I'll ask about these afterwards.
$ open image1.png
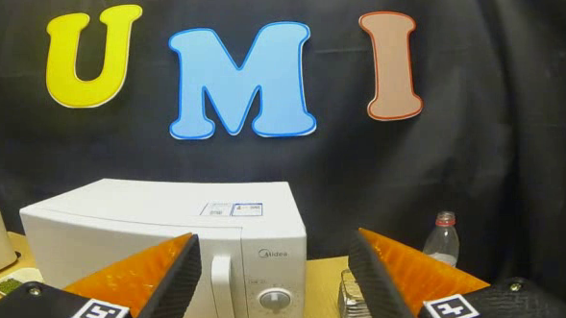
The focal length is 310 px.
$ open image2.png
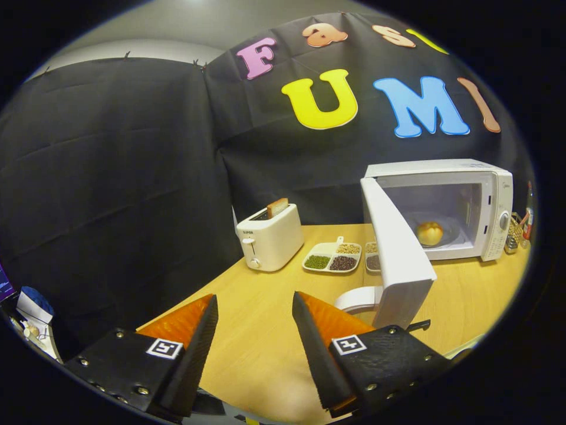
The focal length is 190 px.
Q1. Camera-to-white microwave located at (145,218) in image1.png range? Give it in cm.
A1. 37.1

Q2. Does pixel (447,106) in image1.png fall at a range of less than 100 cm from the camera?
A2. Yes

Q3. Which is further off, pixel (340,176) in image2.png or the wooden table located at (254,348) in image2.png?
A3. pixel (340,176) in image2.png

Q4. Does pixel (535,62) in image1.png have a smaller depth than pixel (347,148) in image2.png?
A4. Yes

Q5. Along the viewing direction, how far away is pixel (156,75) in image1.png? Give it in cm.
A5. 69.9

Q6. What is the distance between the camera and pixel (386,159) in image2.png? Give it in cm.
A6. 65.6

